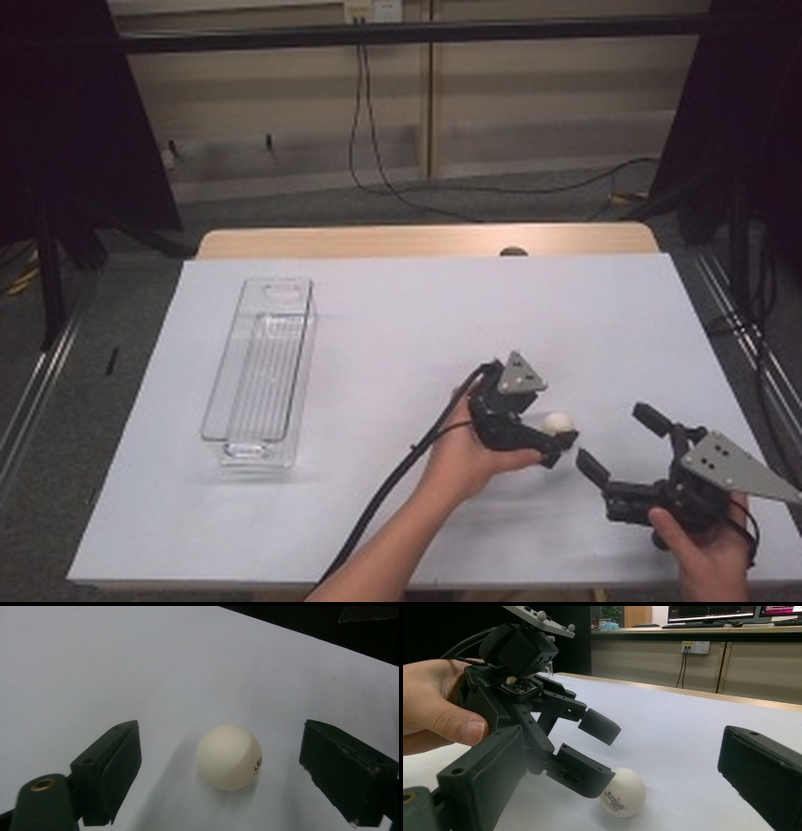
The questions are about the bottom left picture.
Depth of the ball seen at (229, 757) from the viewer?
Roughly 11.0 cm.
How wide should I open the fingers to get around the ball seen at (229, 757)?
3.7 cm or so.
